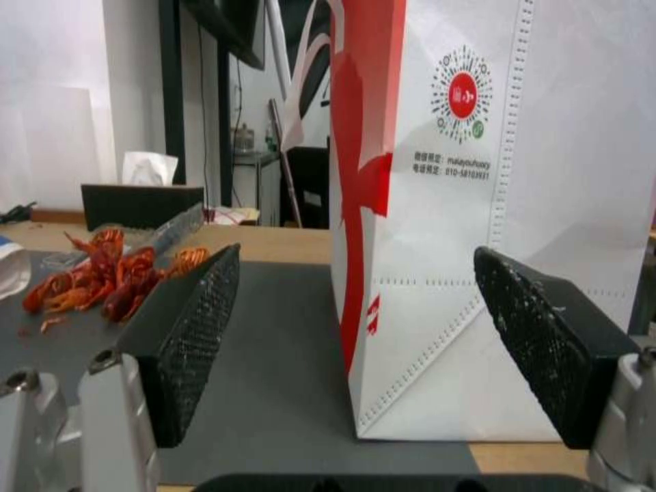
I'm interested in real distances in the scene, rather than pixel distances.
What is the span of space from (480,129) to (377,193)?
7.6 cm

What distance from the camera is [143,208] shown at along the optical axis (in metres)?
0.731

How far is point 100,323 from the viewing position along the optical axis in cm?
39.7

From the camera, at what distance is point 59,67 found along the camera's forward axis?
775 mm

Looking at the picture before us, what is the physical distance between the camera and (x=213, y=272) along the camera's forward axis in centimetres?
10.9

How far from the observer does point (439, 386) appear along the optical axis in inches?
9.91

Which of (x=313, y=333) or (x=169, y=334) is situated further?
(x=313, y=333)

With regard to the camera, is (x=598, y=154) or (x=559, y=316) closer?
(x=559, y=316)

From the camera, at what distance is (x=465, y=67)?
0.215 meters

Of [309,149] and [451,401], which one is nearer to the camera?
[451,401]

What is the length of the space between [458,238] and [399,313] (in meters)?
0.057

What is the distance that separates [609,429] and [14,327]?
0.525 m

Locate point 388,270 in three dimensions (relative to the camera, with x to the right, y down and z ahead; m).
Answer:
(0.041, 0.013, 0.232)

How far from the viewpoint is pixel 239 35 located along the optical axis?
1.148m

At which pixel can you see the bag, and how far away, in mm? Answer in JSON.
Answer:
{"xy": [465, 205], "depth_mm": 230}

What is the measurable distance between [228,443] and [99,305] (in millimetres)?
292

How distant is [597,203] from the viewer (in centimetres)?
23.1

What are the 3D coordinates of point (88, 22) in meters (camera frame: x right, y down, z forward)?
(-0.557, -0.387, 0.758)
